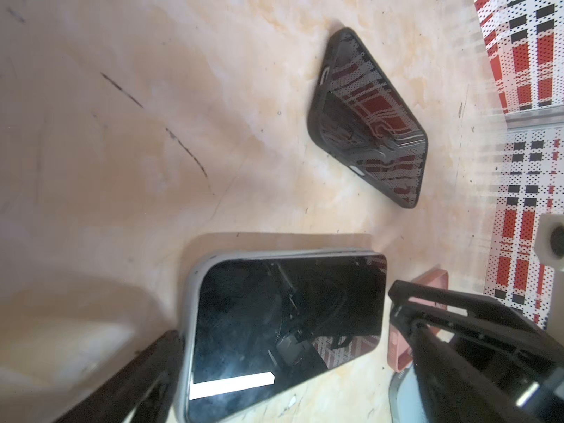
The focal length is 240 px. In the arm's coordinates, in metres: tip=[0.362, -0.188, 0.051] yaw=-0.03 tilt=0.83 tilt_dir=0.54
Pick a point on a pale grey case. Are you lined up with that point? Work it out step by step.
Pale grey case: pixel (189, 293)
Going straight down, the gripper lands at: (252, 317)
Error right in the picture ≈ -0.026 m
Error up in the picture ≈ 0.016 m
Picture right, in the arm's axes = (cos(yaw), sin(yaw)) = (cos(-0.03), sin(-0.03)) = (1.000, -0.030)
Picture up, in the arm's axes = (-sin(yaw), cos(yaw)) = (0.030, 1.000)
Move = error right × picture right + error up × picture up = -0.026 × (1.000, -0.030) + 0.016 × (0.030, 1.000) = (-0.026, 0.017) m
Target = tip + move = (0.362, -0.188) + (-0.026, 0.017) = (0.336, -0.171) m
Distance to move = √((-0.026)² + 0.017²) = 0.031 m
Lined up (within 0.02 m)? 0.031 ≥ 0.02, so no
